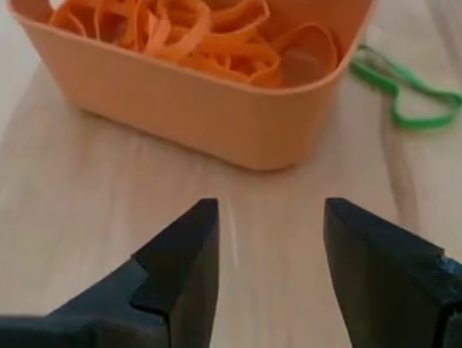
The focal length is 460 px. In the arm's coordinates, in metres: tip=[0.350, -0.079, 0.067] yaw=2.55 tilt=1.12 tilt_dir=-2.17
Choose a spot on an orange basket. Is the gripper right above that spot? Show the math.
Orange basket: at (197, 57)
Spot straight below the gripper: (256, 343)
Gap right in the image: about -0.024 m
Gap up in the image: about 0.114 m
Image right, in the arm's axes = (cos(yaw), sin(yaw)) = (cos(2.55), sin(2.55)) = (-0.830, 0.558)
Image up, in the arm's axes = (-sin(yaw), cos(yaw)) = (-0.558, -0.830)
Move = gap right * image right + gap up * image up = -0.024 * (-0.830, 0.558) + 0.114 * (-0.558, -0.830) = (-0.044, -0.108) m
Target = tip + move = (0.350, -0.079) + (-0.044, -0.108) = (0.306, -0.187) m
Length of the move = sqrt((-0.044)^2 + (-0.108)^2) = 0.117 m
Lined up (within 0.02 m)? 0.117 >= 0.02, so no
